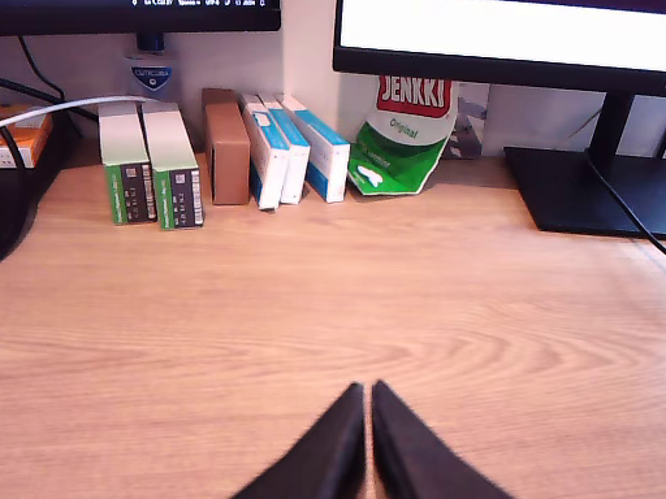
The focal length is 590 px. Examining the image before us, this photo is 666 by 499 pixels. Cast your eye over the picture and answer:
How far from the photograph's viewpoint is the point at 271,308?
369mm

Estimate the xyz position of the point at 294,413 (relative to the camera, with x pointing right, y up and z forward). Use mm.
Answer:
(-19, -83, 292)

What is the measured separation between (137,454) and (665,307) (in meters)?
0.346

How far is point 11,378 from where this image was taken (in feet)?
0.989

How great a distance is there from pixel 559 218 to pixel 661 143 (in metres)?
0.244

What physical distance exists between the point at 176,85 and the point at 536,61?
331 mm

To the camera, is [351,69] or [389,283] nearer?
[389,283]

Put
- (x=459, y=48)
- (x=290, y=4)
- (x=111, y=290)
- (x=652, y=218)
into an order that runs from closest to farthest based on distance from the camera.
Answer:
(x=111, y=290) → (x=459, y=48) → (x=652, y=218) → (x=290, y=4)

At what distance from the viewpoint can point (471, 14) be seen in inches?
18.00

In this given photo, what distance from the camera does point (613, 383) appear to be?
32.6 cm

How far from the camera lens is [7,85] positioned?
527mm

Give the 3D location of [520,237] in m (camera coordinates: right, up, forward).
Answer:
(0.153, 0.010, 0.474)

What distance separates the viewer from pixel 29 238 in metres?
0.421

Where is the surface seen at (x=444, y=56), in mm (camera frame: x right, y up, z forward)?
(88, 154, 473)

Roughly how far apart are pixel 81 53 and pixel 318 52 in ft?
0.710

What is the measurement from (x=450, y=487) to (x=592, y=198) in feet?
1.658

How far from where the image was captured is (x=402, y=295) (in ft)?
1.278

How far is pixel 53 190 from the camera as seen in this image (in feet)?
1.603

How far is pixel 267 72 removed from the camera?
1.936 ft

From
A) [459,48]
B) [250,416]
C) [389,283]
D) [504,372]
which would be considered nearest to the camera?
[250,416]

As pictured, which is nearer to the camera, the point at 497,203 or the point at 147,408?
the point at 147,408

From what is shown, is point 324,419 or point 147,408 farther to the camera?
point 147,408

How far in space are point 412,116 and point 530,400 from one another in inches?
13.78
